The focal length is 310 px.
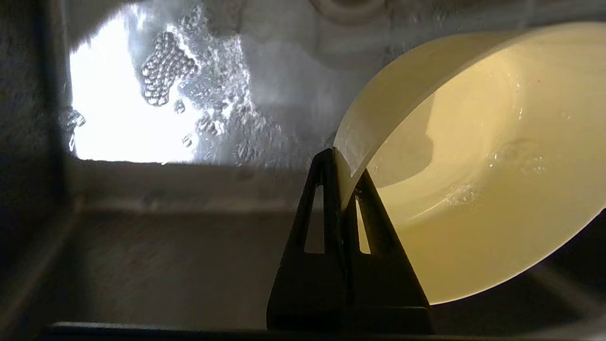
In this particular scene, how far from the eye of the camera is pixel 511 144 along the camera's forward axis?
0.158 meters

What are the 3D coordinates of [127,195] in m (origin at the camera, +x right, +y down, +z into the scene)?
(-0.171, 0.018, 0.296)

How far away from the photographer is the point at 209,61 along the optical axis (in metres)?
0.278

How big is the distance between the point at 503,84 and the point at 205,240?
262 millimetres

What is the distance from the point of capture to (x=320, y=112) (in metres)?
0.339

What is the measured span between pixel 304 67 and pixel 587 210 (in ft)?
0.822

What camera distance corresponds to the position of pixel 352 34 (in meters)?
0.315

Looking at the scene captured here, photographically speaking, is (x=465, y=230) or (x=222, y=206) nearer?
(x=465, y=230)

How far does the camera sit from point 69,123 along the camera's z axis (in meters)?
0.258

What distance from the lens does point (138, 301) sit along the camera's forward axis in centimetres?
22.6

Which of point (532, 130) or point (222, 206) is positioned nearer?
point (532, 130)

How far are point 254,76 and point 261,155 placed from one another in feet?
0.272

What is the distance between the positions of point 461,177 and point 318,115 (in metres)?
0.195

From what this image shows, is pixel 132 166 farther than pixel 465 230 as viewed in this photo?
Yes

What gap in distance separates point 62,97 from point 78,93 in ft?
0.044

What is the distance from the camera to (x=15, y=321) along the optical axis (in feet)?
0.620

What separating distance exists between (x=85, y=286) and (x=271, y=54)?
248mm

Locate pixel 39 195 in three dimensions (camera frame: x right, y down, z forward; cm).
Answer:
(-21.2, 1.4, 24.3)

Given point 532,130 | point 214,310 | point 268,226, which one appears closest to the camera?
point 532,130

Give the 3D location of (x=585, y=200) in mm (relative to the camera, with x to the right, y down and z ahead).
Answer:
(126, 10, 136)

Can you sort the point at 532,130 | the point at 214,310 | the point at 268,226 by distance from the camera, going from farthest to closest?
the point at 268,226 > the point at 214,310 > the point at 532,130

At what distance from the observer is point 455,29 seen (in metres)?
0.357

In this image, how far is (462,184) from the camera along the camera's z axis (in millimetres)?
172
